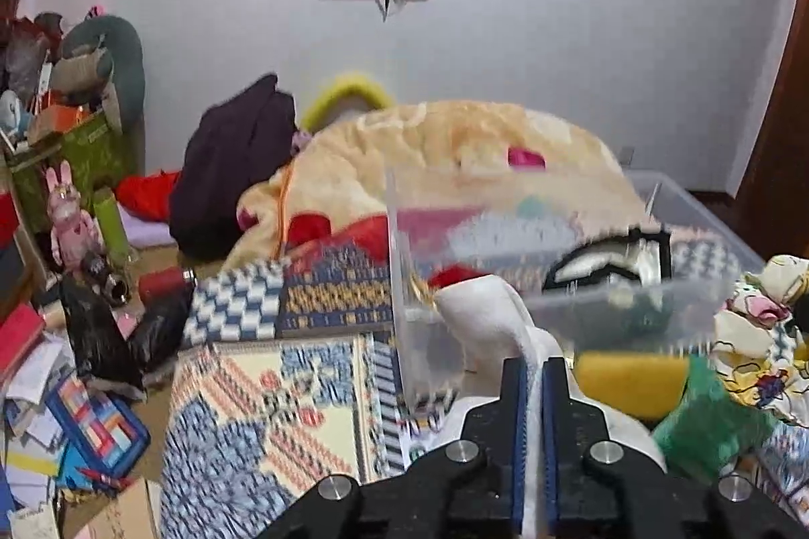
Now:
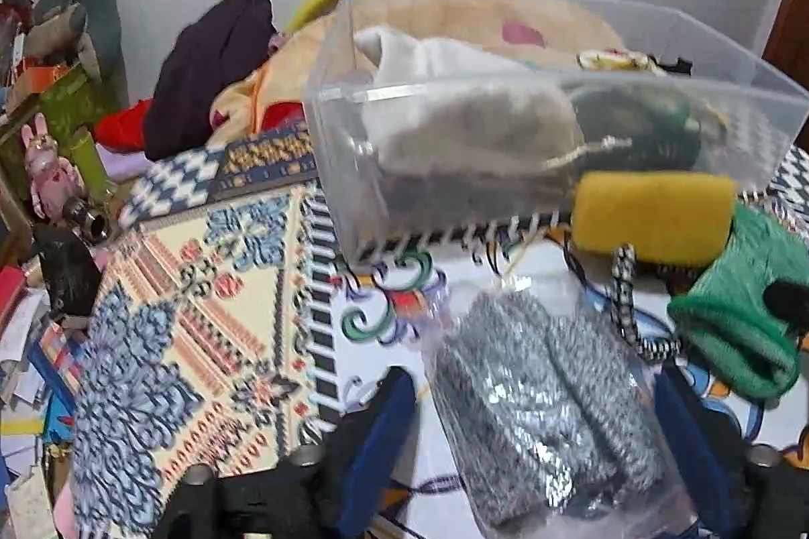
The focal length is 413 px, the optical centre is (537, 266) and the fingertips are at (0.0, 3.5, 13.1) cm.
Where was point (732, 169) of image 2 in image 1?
[699, 323]
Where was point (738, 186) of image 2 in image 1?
[702, 337]
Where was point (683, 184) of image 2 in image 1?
[652, 361]
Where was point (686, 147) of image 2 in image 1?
[660, 317]
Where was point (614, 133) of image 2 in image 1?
[607, 308]
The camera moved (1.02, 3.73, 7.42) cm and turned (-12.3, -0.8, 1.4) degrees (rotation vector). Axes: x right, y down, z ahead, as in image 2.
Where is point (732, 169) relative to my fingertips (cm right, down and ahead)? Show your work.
Match in image 1: (699, 323)
Lens distortion: too large to triangulate
Depth ≈ 21.2 cm
Right of the camera ≈ 11.1 cm
Down from the camera ≈ -5.5 cm
From the fingertips = (right, down, depth) − fingertips = (11.1, -5.5, 21.2) − (0.0, 3.5, 13.1) = (11.1, -9.0, 8.1) cm
Between the fingers? no
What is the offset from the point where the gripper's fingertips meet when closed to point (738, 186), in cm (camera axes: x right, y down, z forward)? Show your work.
Match in image 1: (702, 337)
Lens distortion: too large to triangulate
Depth ≈ 22.8 cm
Right of the camera ≈ 12.3 cm
Down from the camera ≈ -4.9 cm
From the fingertips = (right, down, depth) − fingertips = (12.3, -4.9, 22.8) − (0.0, 3.5, 13.1) = (12.3, -8.4, 9.7) cm
Between the fingers? no
